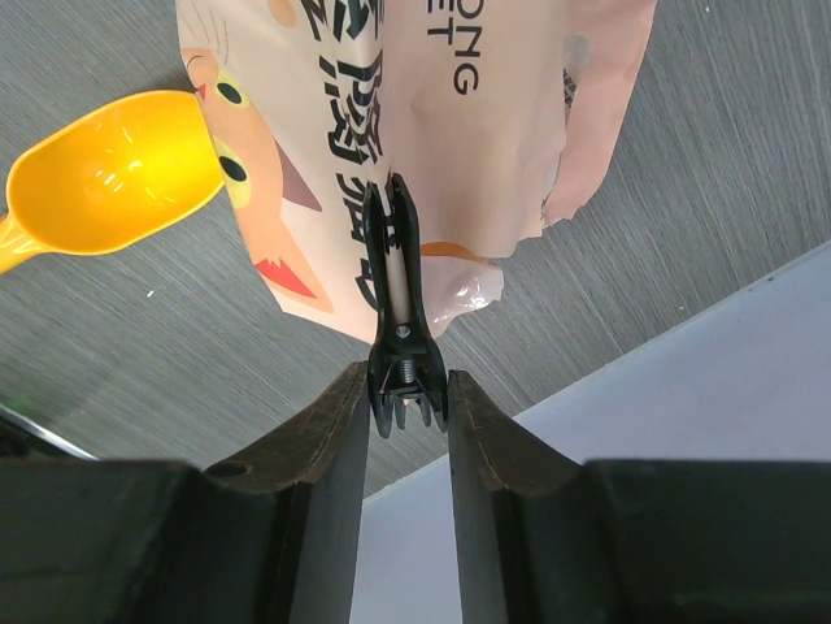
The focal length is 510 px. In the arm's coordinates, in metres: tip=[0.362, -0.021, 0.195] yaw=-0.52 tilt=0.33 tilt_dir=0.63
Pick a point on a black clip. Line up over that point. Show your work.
Black clip: pixel (405, 356)
Spot straight below the gripper: (407, 373)
Offset right in the image: about -0.001 m
Offset up in the image: about 0.006 m
Image right, in the arm's axes = (cos(yaw), sin(yaw)) = (cos(-0.52), sin(-0.52)) = (0.868, -0.497)
Image up, in the arm's axes = (-sin(yaw), cos(yaw)) = (0.497, 0.868)
Move = offset right * image right + offset up * image up = -0.001 * (0.868, -0.497) + 0.006 * (0.497, 0.868) = (0.002, 0.006) m
Target = tip + move = (0.362, -0.021) + (0.002, 0.006) = (0.364, -0.015) m
Distance to move = sqrt(0.002^2 + 0.006^2) = 0.006 m
Lined up to begin with (within 0.02 m)? 0.006 < 0.02, so yes
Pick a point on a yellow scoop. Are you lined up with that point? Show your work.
Yellow scoop: pixel (127, 169)
Spot straight below the gripper: (407, 373)
Offset right in the image: about -0.128 m
Offset up in the image: about 0.013 m
Image right, in the arm's axes = (cos(yaw), sin(yaw)) = (cos(-0.52), sin(-0.52)) = (0.868, -0.497)
Image up, in the arm's axes = (-sin(yaw), cos(yaw)) = (0.497, 0.868)
Move = offset right * image right + offset up * image up = -0.128 * (0.868, -0.497) + 0.013 * (0.497, 0.868) = (-0.105, 0.075) m
Target = tip + move = (0.362, -0.021) + (-0.105, 0.075) = (0.257, 0.054) m
Distance to move = sqrt((-0.105)^2 + 0.075^2) = 0.129 m
Lined up (within 0.02 m)? 0.129 >= 0.02, so no
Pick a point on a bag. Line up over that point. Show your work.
Bag: pixel (488, 100)
Spot straight below the gripper: (407, 373)
Offset right in the image: about 0.027 m
Offset up in the image: about 0.070 m
Image right, in the arm's axes = (cos(yaw), sin(yaw)) = (cos(-0.52), sin(-0.52)) = (0.868, -0.497)
Image up, in the arm's axes = (-sin(yaw), cos(yaw)) = (0.497, 0.868)
Move = offset right * image right + offset up * image up = 0.027 * (0.868, -0.497) + 0.070 * (0.497, 0.868) = (0.058, 0.047) m
Target = tip + move = (0.362, -0.021) + (0.058, 0.047) = (0.420, 0.026) m
Distance to move = sqrt(0.058^2 + 0.047^2) = 0.075 m
Lined up to begin with (within 0.02 m)? 0.075 >= 0.02, so no
